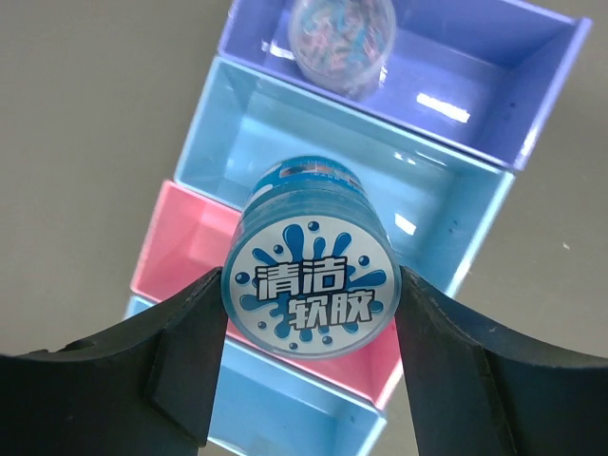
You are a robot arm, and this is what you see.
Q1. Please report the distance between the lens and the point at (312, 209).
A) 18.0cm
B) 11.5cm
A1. B) 11.5cm

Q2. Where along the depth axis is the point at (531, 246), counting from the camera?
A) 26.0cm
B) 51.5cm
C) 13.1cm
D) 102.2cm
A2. A) 26.0cm

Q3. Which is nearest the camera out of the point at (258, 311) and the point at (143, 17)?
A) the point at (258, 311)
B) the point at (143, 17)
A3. A) the point at (258, 311)

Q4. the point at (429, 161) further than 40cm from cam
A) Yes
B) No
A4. B) No

